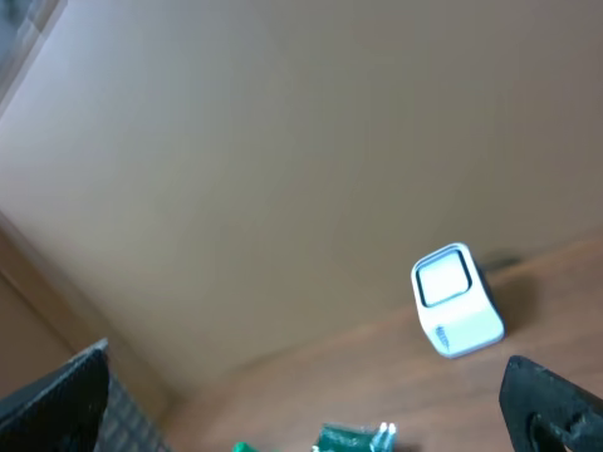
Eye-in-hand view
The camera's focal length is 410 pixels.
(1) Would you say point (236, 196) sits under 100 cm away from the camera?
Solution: yes
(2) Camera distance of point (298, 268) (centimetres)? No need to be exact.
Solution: I'd estimate 74 cm.
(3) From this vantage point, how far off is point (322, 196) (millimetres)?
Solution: Point (322, 196) sits about 657 mm away.
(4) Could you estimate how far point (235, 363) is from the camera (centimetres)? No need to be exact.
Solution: About 93 cm.
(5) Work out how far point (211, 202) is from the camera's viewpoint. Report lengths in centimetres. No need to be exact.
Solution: Somewhere near 74 cm.
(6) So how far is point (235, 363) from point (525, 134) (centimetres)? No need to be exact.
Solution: 74 cm
